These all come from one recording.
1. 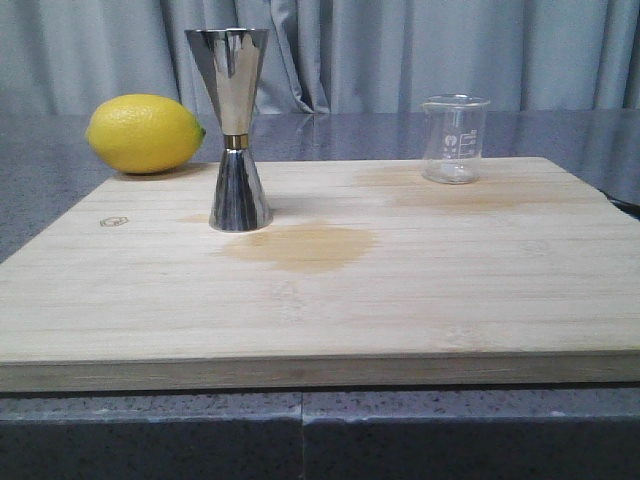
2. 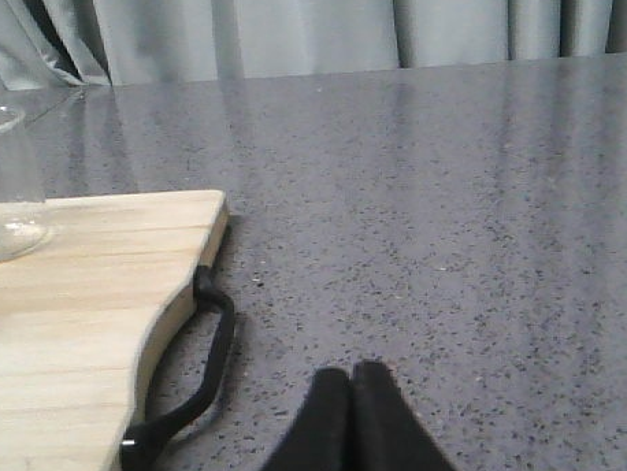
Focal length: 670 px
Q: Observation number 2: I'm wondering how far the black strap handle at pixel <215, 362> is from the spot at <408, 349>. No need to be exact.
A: 0.07 metres
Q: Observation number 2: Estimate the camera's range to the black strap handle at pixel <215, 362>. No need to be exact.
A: 0.24 metres
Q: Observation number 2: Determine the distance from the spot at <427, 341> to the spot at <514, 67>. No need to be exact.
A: 0.46 metres
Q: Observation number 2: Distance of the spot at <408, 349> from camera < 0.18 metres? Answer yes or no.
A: no
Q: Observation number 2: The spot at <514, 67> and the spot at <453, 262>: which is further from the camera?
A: the spot at <514, 67>
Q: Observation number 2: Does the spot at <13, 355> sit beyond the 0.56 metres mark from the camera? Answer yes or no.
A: no
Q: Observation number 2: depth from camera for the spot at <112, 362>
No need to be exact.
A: 0.24 metres
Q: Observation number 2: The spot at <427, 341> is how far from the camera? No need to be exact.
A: 0.26 metres
